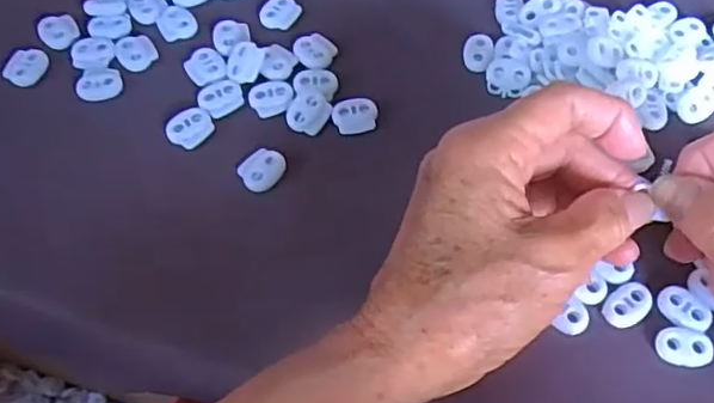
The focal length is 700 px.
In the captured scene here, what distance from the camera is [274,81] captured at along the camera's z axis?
1.187 ft

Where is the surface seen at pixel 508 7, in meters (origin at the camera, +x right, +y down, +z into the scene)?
(0.082, -0.105, 0.378)

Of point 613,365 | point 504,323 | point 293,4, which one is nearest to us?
point 504,323

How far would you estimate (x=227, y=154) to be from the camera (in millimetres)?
347

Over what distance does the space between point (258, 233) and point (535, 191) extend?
0.431 feet

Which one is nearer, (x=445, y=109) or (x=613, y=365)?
(x=613, y=365)

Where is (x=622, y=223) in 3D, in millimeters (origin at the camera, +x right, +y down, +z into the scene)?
(93, 8, 245)

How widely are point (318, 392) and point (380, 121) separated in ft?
0.546

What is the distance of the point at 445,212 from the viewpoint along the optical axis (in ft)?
0.752

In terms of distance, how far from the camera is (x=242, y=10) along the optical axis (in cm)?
38.7

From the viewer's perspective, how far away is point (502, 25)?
37.1cm

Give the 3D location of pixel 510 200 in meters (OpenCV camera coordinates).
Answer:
(0.051, 0.000, 0.234)

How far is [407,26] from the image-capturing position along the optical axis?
14.93 inches

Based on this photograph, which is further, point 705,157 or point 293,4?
point 293,4

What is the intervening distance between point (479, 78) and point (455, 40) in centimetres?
2.8

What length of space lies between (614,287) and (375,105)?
142mm

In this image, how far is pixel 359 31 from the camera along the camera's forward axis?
1.240 feet

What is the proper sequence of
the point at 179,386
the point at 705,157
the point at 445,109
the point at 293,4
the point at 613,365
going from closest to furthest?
the point at 705,157
the point at 613,365
the point at 179,386
the point at 445,109
the point at 293,4

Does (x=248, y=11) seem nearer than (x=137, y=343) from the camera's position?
No

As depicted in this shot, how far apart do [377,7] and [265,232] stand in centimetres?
14.3

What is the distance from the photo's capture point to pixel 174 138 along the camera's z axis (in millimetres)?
349

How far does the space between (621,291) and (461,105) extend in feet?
0.389

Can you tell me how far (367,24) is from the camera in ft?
1.247
